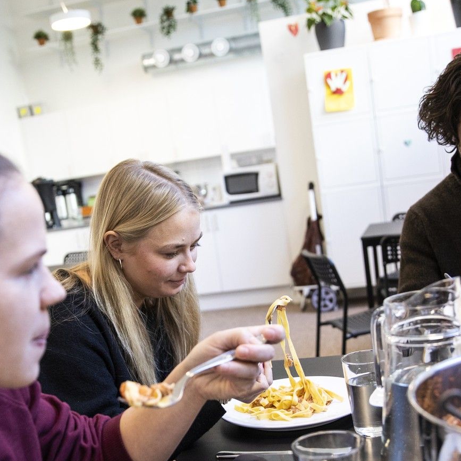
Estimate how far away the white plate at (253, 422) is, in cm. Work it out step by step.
Endpoints: (222, 417), (349, 400)
Actual size ≈ 22.5 cm
Size in the image = √((349 − 222)² + (417 − 400)²) = 128 px
Focal length ≈ 690 px
Distance = focal length × actual size / size in the image = 690 × 22.5 / 128 = 121.3 cm
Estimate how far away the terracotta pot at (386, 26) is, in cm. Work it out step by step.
Endpoints: (367, 15), (402, 15)
Actual size ≈ 27.4 cm
Size in the image = 402 − 367 = 35 px
Distance = focal length × actual size / size in the image = 690 × 27.4 / 35 = 540.2 cm
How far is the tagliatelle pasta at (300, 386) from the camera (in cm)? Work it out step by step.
Endpoints: (287, 295), (287, 421)
Actual size ≈ 23.5 cm
Size in the image = 421 − 295 = 126 px
Distance = focal length × actual size / size in the image = 690 × 23.5 / 126 = 128.7 cm
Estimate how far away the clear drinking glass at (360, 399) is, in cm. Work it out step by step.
Endpoints: (356, 351), (368, 436)
Actual size ≈ 13.4 cm
Size in the image = √((368 − 356)² + (436 − 351)²) = 86 px
Distance = focal length × actual size / size in the image = 690 × 13.4 / 86 = 107.5 cm
